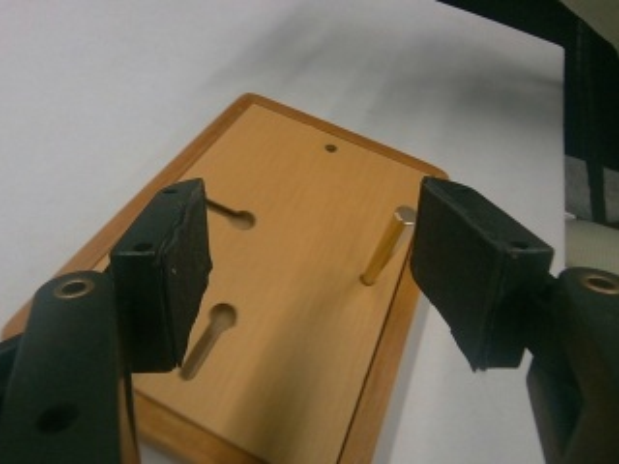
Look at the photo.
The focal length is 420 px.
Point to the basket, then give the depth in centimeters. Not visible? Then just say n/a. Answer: n/a
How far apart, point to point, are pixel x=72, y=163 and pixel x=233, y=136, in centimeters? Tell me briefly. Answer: Close to 8.2 centimeters.
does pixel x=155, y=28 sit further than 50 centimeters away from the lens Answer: no
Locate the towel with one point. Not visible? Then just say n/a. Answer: n/a
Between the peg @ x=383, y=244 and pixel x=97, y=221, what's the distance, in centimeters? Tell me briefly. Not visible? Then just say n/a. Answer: 12.7 centimeters
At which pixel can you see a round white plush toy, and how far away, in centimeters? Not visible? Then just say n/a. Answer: n/a
